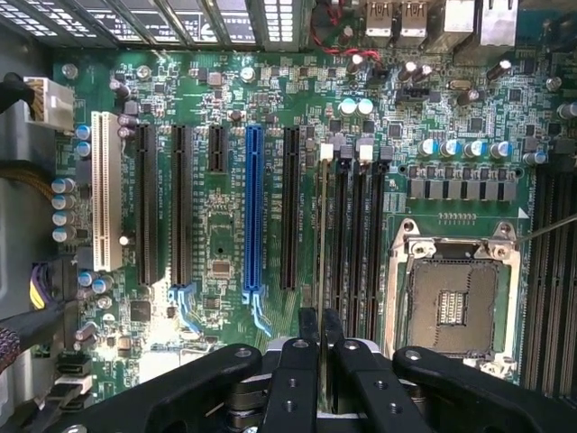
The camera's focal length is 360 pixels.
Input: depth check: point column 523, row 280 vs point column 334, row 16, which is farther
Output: Point column 523, row 280 is the farther one.
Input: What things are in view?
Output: Green circuit board, slots, processor socket, capacitors, cables, black gripper
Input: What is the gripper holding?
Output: It appears to hold a long, thin strip seen edge-on.
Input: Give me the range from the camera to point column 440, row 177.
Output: It's 20.0 cm away.
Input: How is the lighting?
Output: Bright, with some glare at lower left
